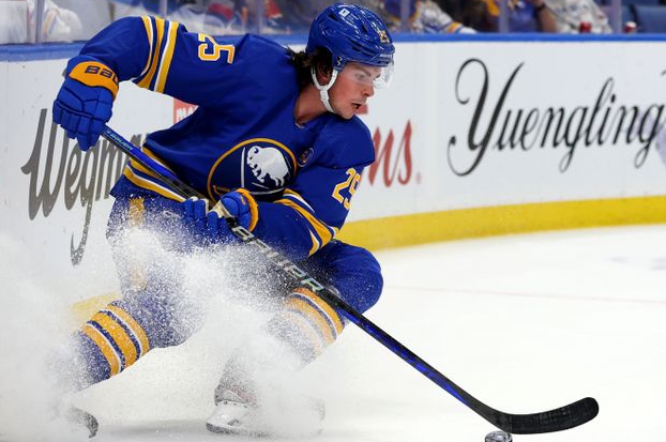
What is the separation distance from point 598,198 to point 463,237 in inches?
44.1

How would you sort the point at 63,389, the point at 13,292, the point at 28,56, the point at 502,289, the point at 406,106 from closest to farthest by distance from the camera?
the point at 63,389 < the point at 13,292 < the point at 28,56 < the point at 502,289 < the point at 406,106

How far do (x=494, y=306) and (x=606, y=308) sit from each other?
1.27 feet

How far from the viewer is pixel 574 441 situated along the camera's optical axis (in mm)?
5799

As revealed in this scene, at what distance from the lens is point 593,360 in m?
7.80

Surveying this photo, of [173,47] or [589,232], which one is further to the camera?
[589,232]

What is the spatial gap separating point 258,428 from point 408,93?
6291 mm

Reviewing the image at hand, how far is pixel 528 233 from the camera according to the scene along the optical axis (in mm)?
12876

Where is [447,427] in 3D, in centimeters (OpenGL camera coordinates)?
(25, -46, -605)

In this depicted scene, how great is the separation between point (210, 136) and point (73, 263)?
2.22 meters

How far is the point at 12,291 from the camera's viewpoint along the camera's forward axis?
6126 mm

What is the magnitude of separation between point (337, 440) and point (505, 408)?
1.06m

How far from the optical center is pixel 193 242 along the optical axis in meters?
5.63

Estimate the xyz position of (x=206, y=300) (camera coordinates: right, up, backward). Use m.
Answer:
(-0.26, -0.16, -5.53)

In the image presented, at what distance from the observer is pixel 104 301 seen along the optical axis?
804 cm

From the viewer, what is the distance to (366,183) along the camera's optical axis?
11.4 metres

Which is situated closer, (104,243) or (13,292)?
(13,292)

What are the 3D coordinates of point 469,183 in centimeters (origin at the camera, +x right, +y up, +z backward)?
(63, 17, -1250)

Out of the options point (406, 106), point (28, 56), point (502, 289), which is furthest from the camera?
point (406, 106)

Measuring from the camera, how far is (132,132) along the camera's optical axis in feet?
28.1

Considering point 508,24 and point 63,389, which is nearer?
point 63,389

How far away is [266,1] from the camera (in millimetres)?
11129

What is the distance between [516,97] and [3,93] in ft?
19.0
